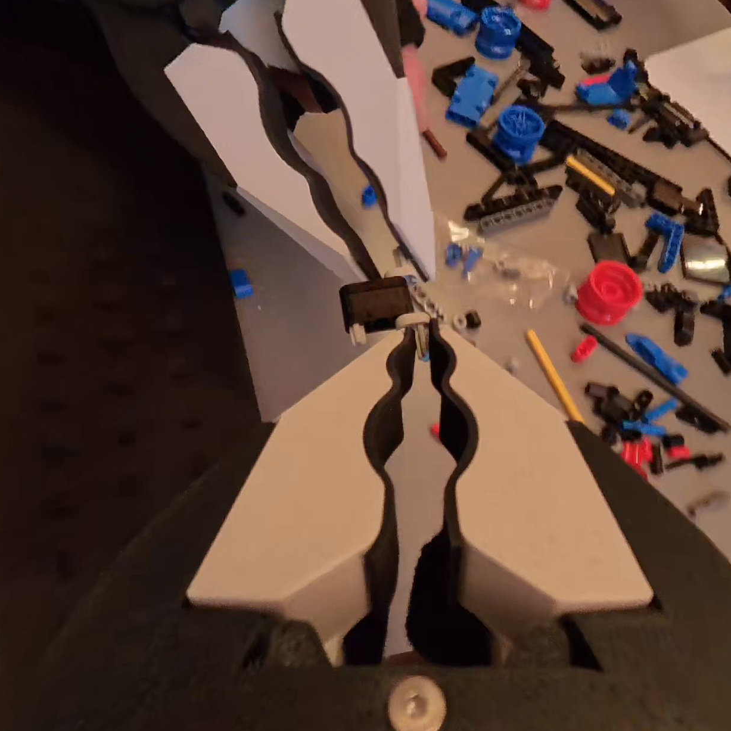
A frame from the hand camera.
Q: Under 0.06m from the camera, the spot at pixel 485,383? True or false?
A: False.
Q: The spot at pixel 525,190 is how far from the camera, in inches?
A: 11.6in or so.
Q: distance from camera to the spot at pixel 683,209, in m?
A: The depth is 0.302m.
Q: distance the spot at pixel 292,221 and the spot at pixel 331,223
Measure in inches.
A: It's about 0.5in.
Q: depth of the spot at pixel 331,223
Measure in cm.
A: About 17.0cm.
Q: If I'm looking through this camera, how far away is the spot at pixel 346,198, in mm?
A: 293mm.
